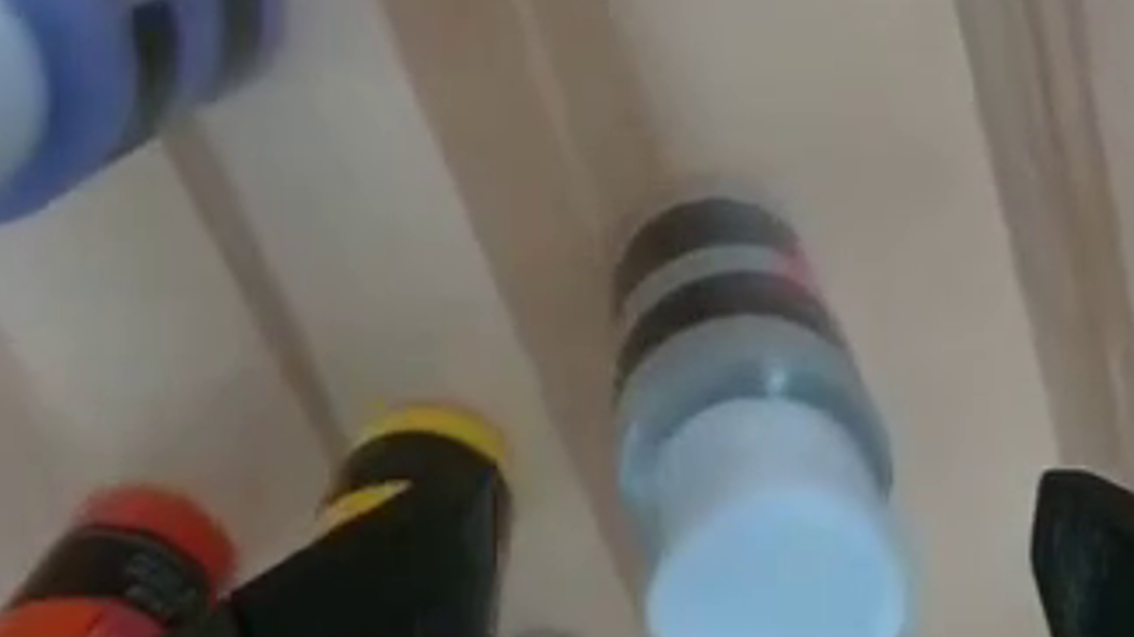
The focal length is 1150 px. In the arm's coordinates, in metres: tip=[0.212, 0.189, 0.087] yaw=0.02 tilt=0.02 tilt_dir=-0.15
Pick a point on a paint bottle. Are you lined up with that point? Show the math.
Paint bottle: at (754, 446)
Where the gripper would land: (780, 502)
Error right in the image ≈ -0.002 m
Error up in the image ≈ 0.002 m
Image right, in the arm's axes = (cos(yaw), sin(yaw)) = (cos(0.02), sin(0.02)) = (1.000, 0.020)
Image up, in the arm's axes = (-sin(yaw), cos(yaw)) = (-0.020, 1.000)
Move = error right × image right + error up × image up = -0.002 × (1.000, 0.020) + 0.002 × (-0.020, 1.000) = (-0.002, 0.002) m
Goal = tip + move = (0.212, 0.189) + (-0.002, 0.002) = (0.210, 0.191) m
Length of the move = √((-0.002)² + 0.002²) = 0.003 m
Lined up (within 0.02 m)? 0.003 < 0.02, so yes
